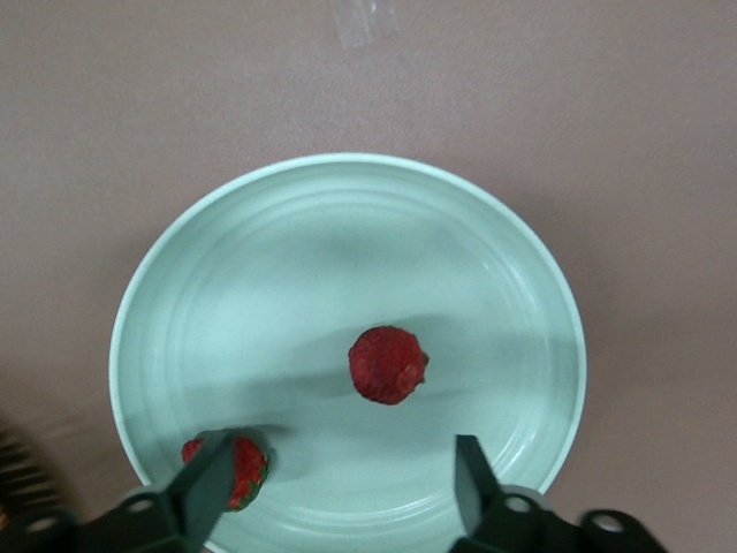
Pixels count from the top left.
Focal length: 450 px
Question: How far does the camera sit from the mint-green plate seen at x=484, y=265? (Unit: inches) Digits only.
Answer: 7.6

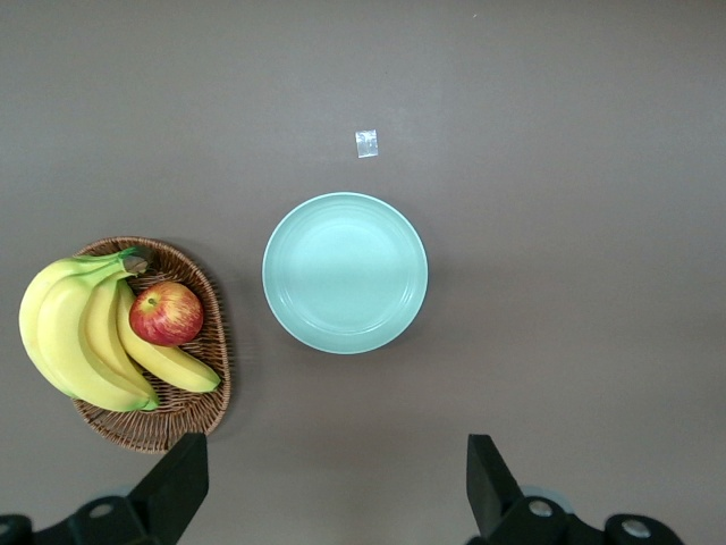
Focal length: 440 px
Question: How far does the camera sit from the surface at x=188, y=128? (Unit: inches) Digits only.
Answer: 20.4

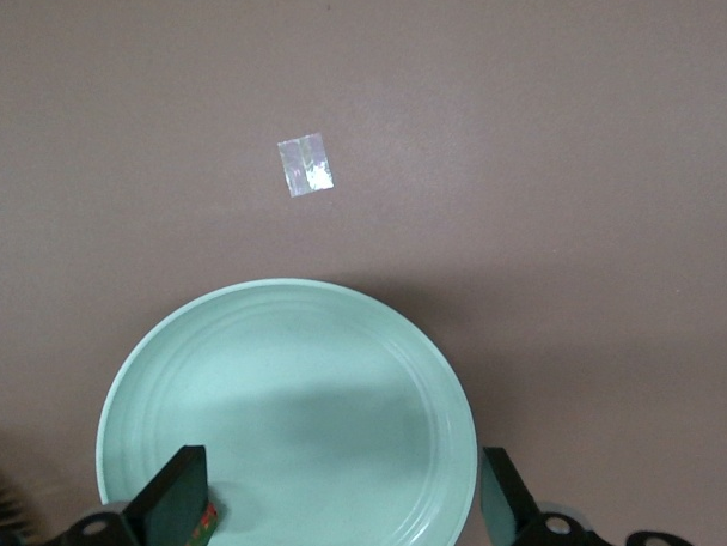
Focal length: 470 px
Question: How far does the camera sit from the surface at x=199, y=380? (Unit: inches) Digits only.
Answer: 10.1

